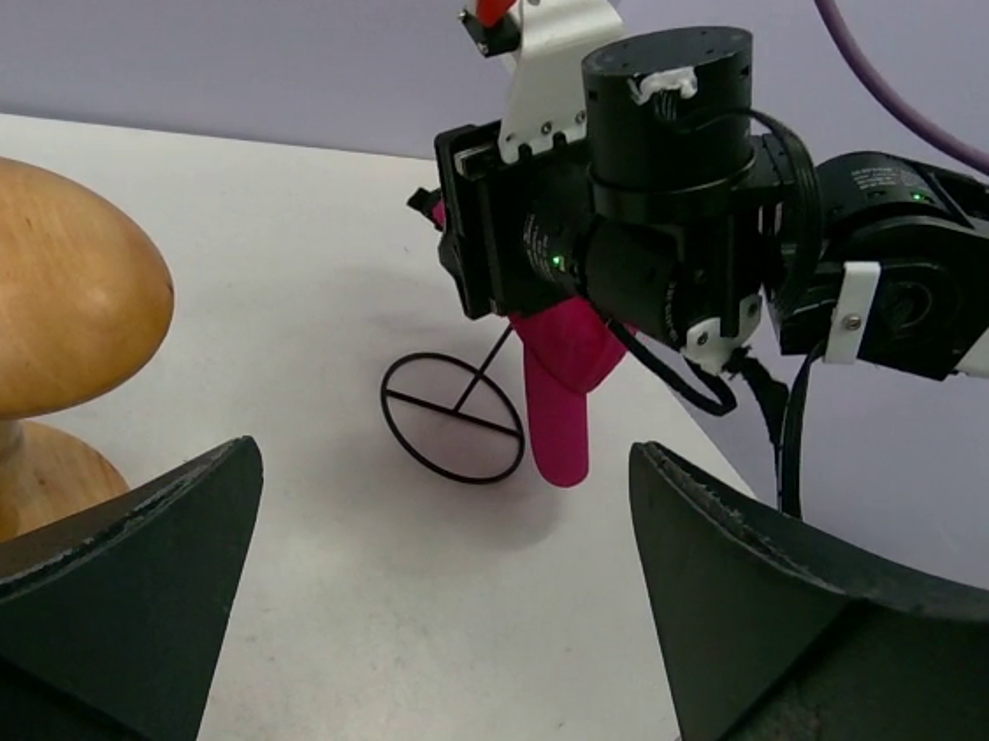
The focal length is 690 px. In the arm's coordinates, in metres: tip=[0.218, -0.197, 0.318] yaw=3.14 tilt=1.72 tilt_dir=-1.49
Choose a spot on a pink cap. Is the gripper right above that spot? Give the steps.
Pink cap: pixel (573, 352)
Where the gripper would land: below the image
Error right in the image ≈ 0.151 m
Error up in the image ≈ 0.258 m
Image right, in the arm's axes = (cos(yaw), sin(yaw)) = (cos(3.14), sin(3.14)) = (-1.000, 0.002)
Image up, in the arm's axes = (-sin(yaw), cos(yaw)) = (-0.002, -1.000)
Move = error right · image right + error up · image up = 0.151 · (-1.000, 0.002) + 0.258 · (-0.002, -1.000) = (-0.152, -0.258) m
New position = tip + move = (0.218, -0.197) + (-0.152, -0.258) = (0.066, -0.455) m
Length of the move = √((-0.152)² + (-0.258)²) = 0.299 m
Lined up (within 0.02 m)? 0.299 ≥ 0.02, so no
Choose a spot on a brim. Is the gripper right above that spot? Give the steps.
Brim: pixel (557, 410)
Where the gripper would land: below the image
Error right in the image ≈ 0.167 m
Error up in the image ≈ 0.251 m
Image right, in the arm's axes = (cos(yaw), sin(yaw)) = (cos(3.14), sin(3.14)) = (-1.000, 0.002)
Image up, in the arm's axes = (-sin(yaw), cos(yaw)) = (-0.002, -1.000)
Move = error right · image right + error up · image up = 0.167 · (-1.000, 0.002) + 0.251 · (-0.002, -1.000) = (-0.168, -0.251) m
New position = tip + move = (0.218, -0.197) + (-0.168, -0.251) = (0.050, -0.448) m
Length of the move = √((-0.168)² + (-0.251)²) = 0.302 m
Lined up (within 0.02 m)? 0.302 ≥ 0.02, so no
